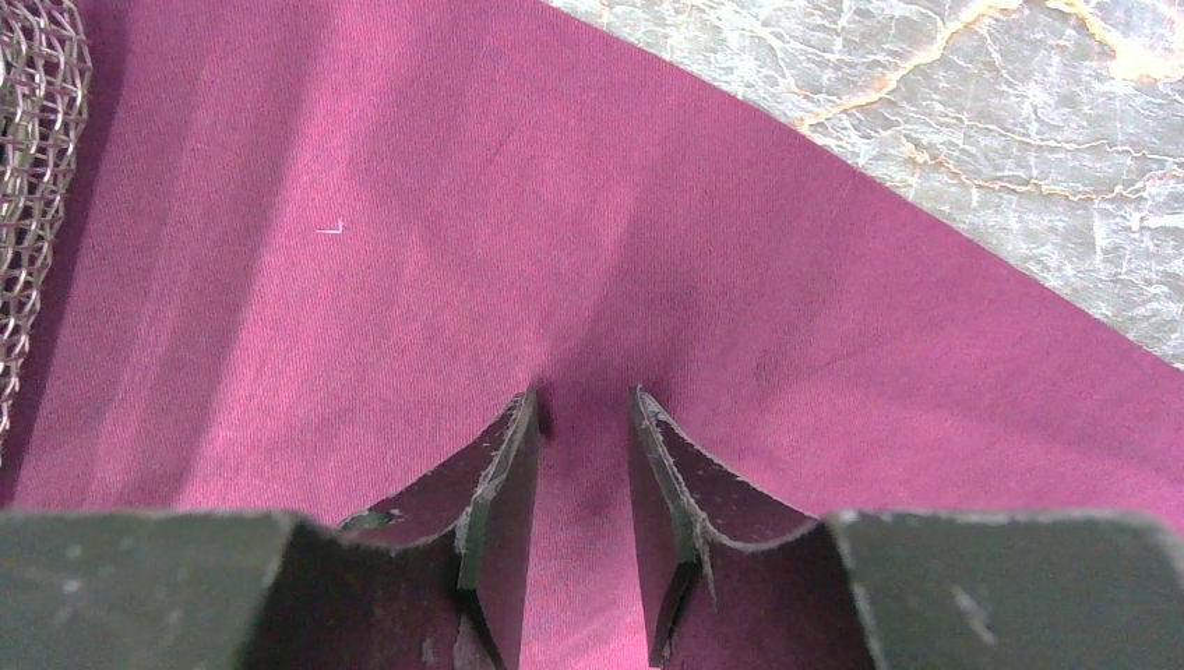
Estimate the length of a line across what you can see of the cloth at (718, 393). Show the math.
True size ≈ 27.7 cm
Endpoints: (75, 189), (1067, 505)
Apparent size = √((1067 − 75)² + (505 − 189)²) = 1041 px
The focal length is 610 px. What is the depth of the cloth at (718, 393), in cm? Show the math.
Depth = focal length × true size ÷ apparent size = 610 × 27.7 ÷ 1041 = 16.2 cm
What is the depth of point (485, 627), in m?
0.07
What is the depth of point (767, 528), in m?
0.07
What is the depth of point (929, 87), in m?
0.15
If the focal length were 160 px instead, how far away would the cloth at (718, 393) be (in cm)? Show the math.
Depth = focal length × true size ÷ apparent size = 160 × 27.7 ÷ 1041 = 4.3 cm
